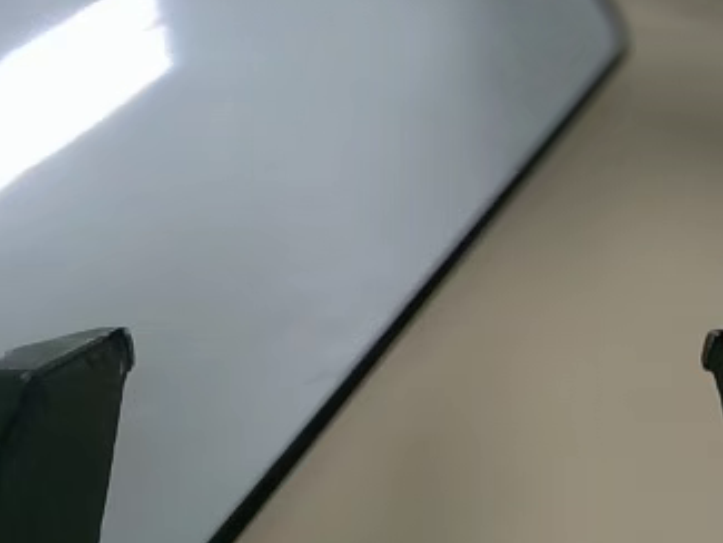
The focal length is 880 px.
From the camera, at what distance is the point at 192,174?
0.187 m

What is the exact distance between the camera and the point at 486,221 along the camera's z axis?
9.83 inches

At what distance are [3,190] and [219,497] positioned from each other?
0.233ft

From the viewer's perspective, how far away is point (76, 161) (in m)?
0.172

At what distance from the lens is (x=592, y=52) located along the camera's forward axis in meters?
0.300

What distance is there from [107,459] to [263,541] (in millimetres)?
97

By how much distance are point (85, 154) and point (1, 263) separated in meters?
0.029

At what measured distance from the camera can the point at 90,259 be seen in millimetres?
168

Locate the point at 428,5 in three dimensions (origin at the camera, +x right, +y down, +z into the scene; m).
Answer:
(0.019, -0.075, 0.247)

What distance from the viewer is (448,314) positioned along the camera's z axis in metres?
0.235

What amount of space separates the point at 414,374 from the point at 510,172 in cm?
7.3

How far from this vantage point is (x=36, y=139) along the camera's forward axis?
168 mm

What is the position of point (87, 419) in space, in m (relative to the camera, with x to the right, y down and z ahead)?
(-0.028, 0.015, 0.088)

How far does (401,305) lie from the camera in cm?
21.8

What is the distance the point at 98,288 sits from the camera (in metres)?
0.168

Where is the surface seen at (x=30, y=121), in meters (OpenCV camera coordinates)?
(-0.064, -0.029, 0.168)
